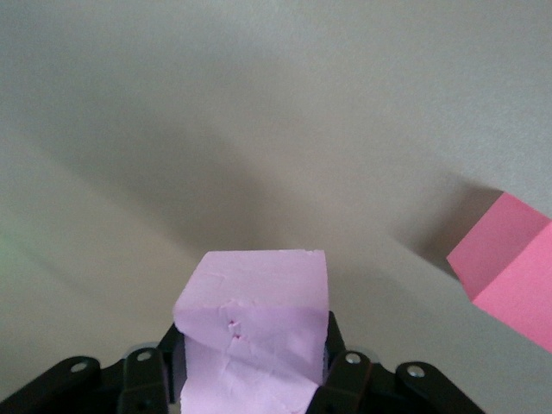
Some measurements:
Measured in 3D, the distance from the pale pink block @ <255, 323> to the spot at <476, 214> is 182 millimetres.
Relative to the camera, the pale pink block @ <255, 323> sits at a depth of 124 millimetres.
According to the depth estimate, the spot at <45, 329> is 353 millimetres from the camera.
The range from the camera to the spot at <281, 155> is 245 millimetres.
